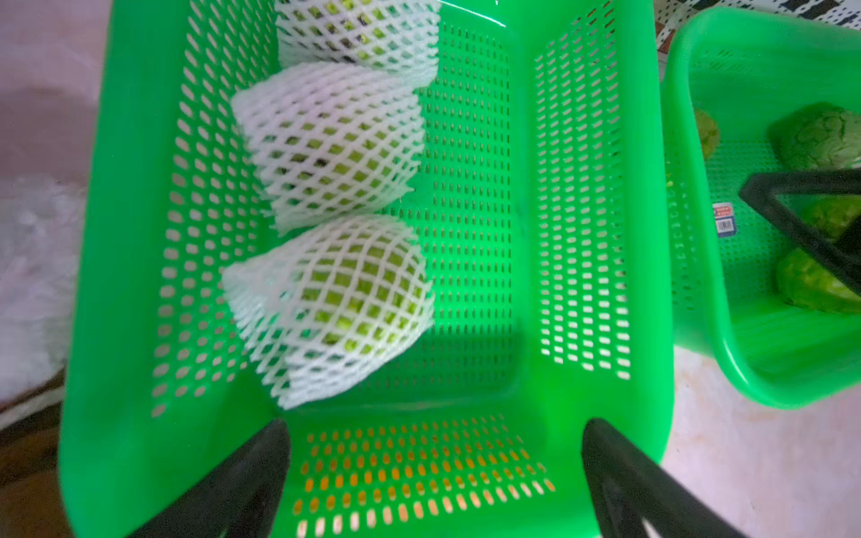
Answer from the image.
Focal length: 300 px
Determine whether the small printed label or the shallow green basket located at <444, 449> is closer to the gripper's fingertip. -> The shallow green basket
